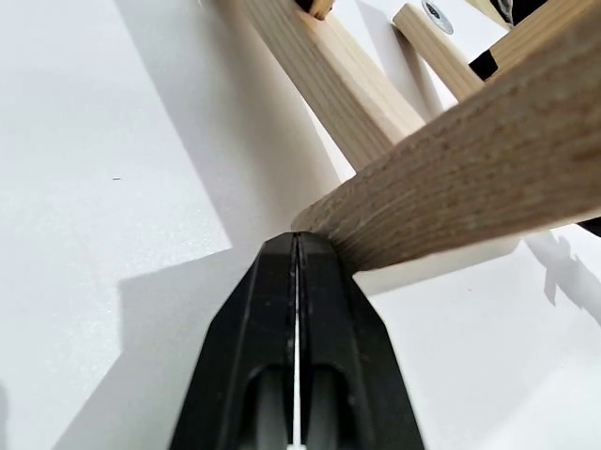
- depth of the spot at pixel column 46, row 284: 8.1 centimeters
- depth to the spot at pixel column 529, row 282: 23.5 centimeters
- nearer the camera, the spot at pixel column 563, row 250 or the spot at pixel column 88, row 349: The spot at pixel column 88, row 349
